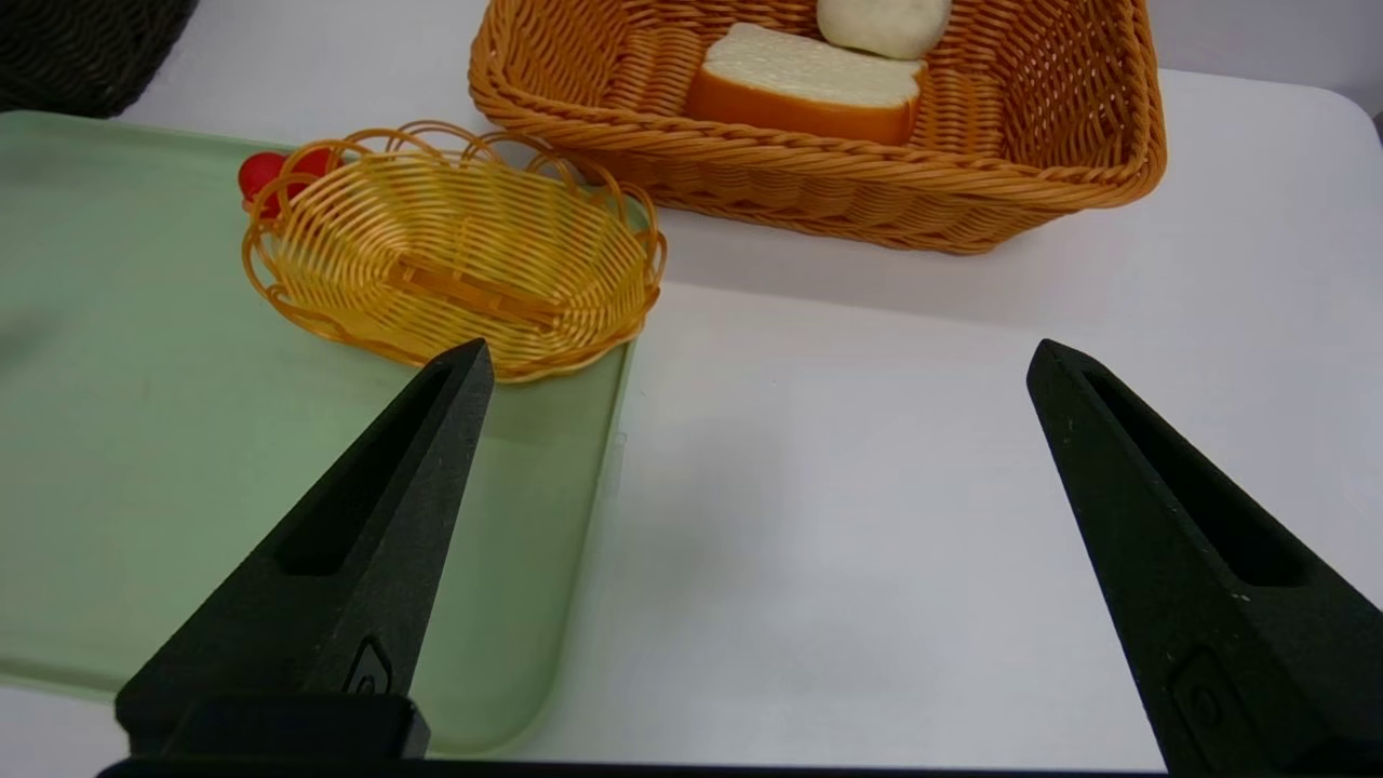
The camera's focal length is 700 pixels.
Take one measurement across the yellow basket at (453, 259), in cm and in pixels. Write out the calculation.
True size ≈ 17.5 cm
Edge pixels: (249, 210), (658, 285)
Size in the image = √((658 − 249)² + (285 − 210)²) = 416 px
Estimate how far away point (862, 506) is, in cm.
30.9
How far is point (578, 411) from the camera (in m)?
0.32
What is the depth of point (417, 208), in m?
0.34
